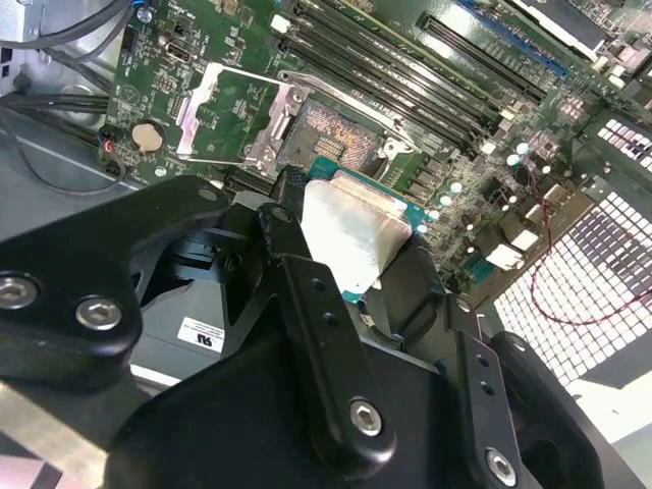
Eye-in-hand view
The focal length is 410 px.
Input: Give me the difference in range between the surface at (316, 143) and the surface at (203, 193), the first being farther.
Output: 17.0 cm.
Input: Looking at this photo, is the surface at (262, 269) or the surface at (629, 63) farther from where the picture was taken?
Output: The surface at (629, 63).
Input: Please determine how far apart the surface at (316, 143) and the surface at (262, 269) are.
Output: 19.1 cm.
